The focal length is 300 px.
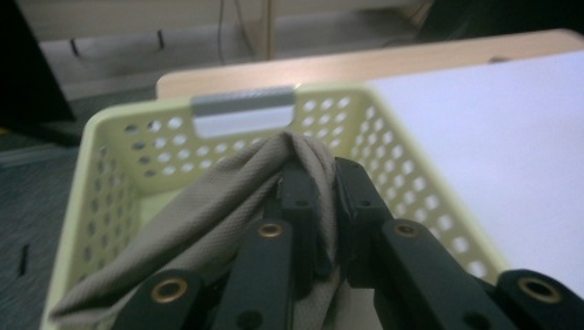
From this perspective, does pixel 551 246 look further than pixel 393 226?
Yes

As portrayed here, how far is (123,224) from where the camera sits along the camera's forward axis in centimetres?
20.2

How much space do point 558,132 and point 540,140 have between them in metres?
0.04

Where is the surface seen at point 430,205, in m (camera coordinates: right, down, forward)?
(0.088, 0.026, 0.191)

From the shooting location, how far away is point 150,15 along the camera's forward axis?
1.17 m

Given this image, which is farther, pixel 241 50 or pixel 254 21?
pixel 241 50

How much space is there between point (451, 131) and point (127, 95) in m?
1.34

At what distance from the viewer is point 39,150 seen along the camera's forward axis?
3.447 ft

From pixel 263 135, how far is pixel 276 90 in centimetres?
4.0

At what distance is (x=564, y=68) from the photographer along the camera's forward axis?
1.528ft

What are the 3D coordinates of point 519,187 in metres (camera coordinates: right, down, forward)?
(0.229, 0.023, 0.299)

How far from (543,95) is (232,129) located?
43.6 centimetres

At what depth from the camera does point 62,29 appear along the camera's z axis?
1.09 meters

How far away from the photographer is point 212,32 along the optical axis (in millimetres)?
1681

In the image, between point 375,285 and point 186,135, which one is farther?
point 186,135

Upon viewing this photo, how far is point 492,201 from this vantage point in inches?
11.21

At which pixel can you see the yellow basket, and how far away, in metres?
(117,138), 0.208 metres

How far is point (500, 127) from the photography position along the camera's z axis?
35.7cm

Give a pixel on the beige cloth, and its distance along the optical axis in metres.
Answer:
(227,200), 0.098 metres
